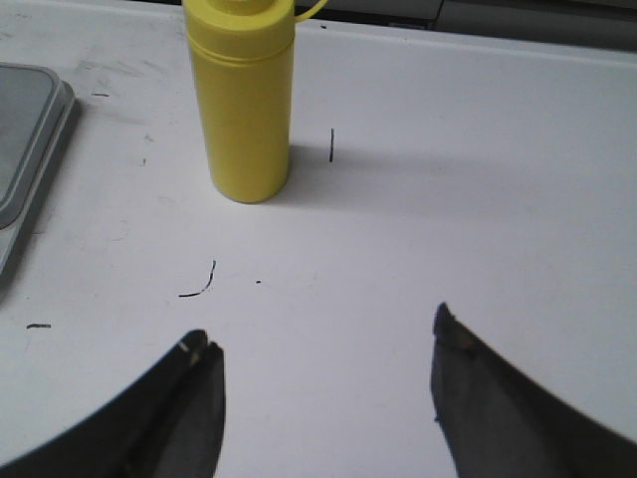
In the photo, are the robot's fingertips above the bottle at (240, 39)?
no
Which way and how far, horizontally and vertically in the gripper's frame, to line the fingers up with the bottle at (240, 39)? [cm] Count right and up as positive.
[-4.4, 7.3]
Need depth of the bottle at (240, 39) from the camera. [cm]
25.9
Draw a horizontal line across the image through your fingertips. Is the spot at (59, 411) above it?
no
